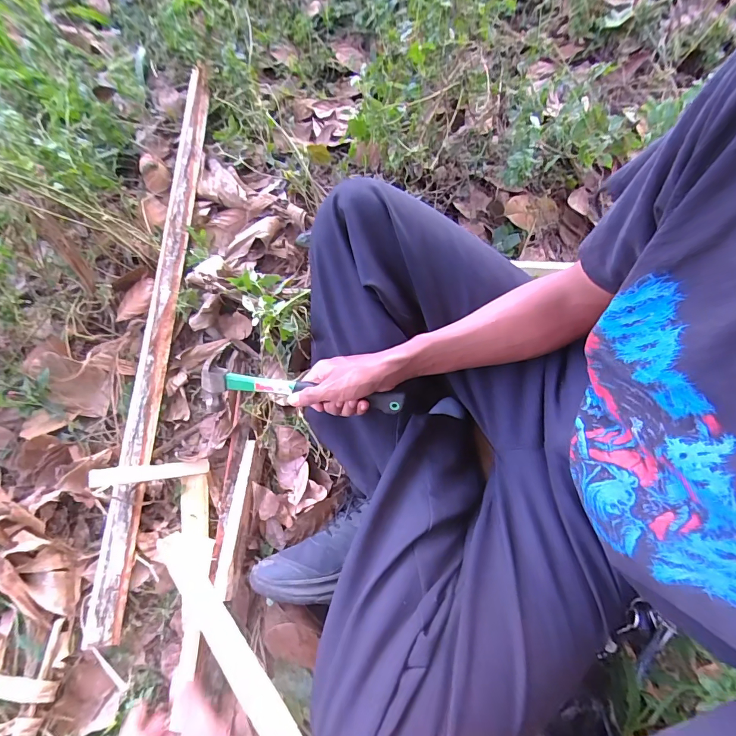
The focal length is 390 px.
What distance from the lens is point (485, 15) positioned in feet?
2.220

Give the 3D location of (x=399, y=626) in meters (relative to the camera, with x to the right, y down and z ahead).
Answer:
(0.031, 0.259, 0.393)

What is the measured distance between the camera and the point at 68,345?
2.057 ft

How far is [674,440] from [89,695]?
2.392 ft

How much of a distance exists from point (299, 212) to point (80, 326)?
413 millimetres

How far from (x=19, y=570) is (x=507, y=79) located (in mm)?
1205

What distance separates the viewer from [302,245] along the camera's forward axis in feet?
2.274

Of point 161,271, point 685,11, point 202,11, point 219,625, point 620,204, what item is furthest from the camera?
point 685,11

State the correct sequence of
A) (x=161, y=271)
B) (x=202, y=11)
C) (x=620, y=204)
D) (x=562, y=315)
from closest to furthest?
(x=620, y=204) → (x=562, y=315) → (x=161, y=271) → (x=202, y=11)

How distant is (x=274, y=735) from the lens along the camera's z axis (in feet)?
1.464

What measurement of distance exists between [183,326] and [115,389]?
0.142m

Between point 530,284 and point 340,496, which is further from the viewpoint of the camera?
point 340,496

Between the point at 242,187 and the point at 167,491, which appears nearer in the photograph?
the point at 167,491

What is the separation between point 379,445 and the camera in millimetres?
541

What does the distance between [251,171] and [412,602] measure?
0.748 meters

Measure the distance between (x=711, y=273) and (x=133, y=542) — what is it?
2.297ft

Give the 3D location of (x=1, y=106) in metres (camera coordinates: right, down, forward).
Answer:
(-0.689, -0.491, 0.738)

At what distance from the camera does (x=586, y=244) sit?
363mm

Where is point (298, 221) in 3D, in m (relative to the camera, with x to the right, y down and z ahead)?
(-0.123, -0.257, 0.690)

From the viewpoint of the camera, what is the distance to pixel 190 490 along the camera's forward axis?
594mm

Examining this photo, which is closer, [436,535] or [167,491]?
[436,535]

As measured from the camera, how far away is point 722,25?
86.4 centimetres

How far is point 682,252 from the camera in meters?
0.247
